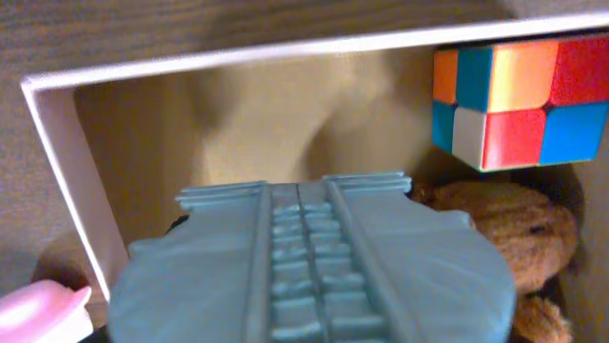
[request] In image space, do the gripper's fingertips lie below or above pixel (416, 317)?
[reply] above
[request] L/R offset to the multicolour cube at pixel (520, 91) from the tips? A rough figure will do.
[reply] 3 inches right
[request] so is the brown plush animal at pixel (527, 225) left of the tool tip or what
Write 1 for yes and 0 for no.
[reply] 0
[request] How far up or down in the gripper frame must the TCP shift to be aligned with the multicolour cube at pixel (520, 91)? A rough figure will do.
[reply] 2 inches up
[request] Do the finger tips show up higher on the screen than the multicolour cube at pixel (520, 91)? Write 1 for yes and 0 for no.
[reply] 0
